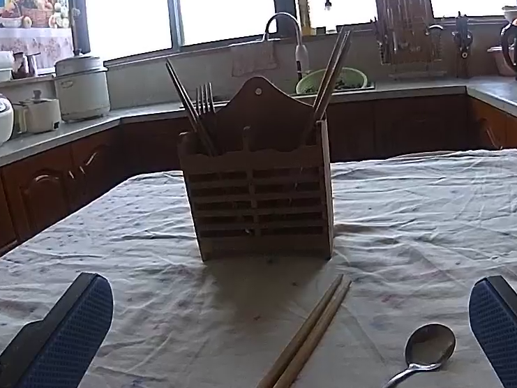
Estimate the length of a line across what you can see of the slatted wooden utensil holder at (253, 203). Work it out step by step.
Physical size ≈ 14.6 cm
Edges: (188, 199), (330, 188)
Size in pixels = √((330 - 188)² + (199 - 188)²) = 142 px
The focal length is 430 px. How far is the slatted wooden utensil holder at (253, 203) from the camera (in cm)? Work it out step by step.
Depth = focal length × physical size / size in pixels = 430 × 14.6 / 142 = 44.2 cm
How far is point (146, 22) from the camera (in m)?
2.433
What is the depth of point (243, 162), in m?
0.419
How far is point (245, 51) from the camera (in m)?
2.157
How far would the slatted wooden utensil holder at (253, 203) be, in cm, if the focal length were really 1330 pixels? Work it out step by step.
Depth = focal length × physical size / size in pixels = 1330 × 14.6 / 142 = 136.7 cm
